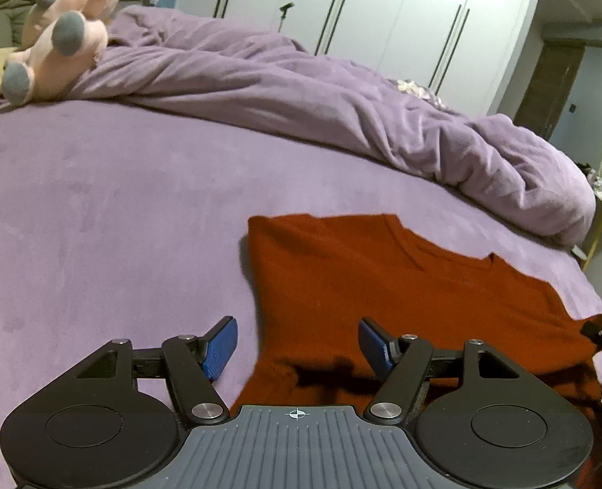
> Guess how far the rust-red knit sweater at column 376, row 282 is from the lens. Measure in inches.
9.6
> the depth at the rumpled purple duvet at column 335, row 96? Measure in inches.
20.5
